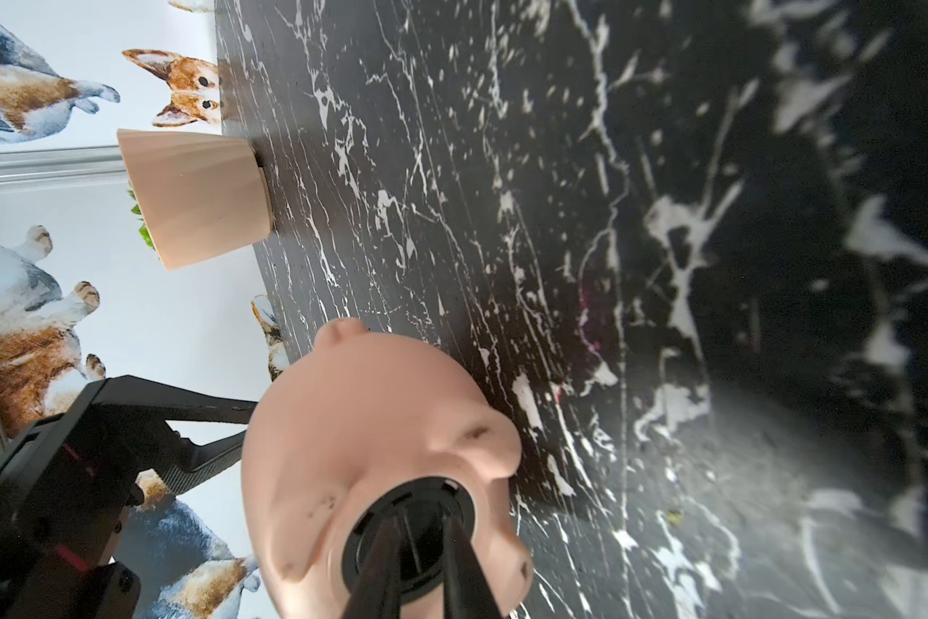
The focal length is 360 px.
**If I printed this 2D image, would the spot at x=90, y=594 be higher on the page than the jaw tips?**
No.

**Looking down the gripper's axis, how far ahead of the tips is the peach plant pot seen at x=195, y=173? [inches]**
12.8 inches.

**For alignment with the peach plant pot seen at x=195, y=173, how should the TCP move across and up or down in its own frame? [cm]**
Left: 23.1 centimeters, up: 5.5 centimeters.

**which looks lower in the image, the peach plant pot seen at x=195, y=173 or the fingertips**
The fingertips.

